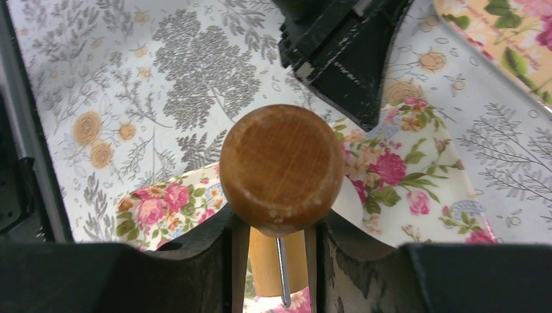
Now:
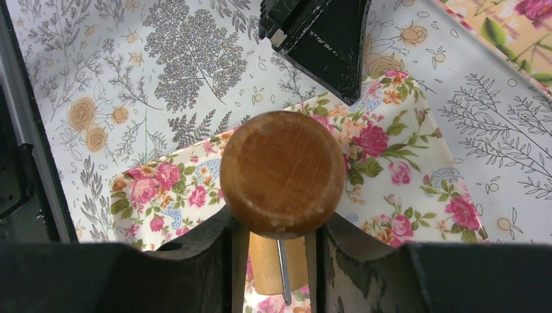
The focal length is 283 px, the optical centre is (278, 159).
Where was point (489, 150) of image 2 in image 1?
[510, 183]
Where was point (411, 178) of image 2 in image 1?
[430, 209]
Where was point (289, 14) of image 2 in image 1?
[316, 46]
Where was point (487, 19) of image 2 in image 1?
[508, 48]
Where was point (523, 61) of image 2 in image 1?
[545, 93]
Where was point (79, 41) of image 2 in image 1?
[85, 53]
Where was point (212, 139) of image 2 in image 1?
hidden
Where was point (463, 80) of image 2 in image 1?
[483, 109]
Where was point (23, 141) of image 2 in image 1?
[24, 154]
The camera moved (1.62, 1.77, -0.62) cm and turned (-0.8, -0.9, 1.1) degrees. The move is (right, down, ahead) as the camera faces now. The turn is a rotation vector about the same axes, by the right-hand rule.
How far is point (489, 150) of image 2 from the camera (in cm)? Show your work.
Same point in image 1: (510, 183)
Lens distortion: small
Without the rotation = (510, 183) rotated by (0.8, 0.9, -1.1) degrees = (518, 175)
Disparity in x = 518 - 489 = 29 px
Pixels from centre = 518 - 278 = 240 px
Depth = (focal length · move right - pixels from centre · move ahead) / disparity = (283 · 1.62 - 240 · (-0.62)) / 29 = (458.46 - (-148.8)) / 29 = 607.26 / 29 = 20.9 cm
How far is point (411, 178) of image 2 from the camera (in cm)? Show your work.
Same point in image 1: (430, 209)
Lens distortion: small
Without the rotation = (430, 209) rotated by (0.8, 0.9, -1.1) degrees = (436, 202)
Disparity in x = 436 - 411 = 25 px
Pixels from centre = 436 - 278 = 158 px
Depth = (focal length · move right - pixels from centre · move ahead) / disparity = (283 · 1.62 - 158 · (-0.62)) / 25 = (458.46 - (-97.96)) / 25 = 556.42 / 25 = 22.3 cm
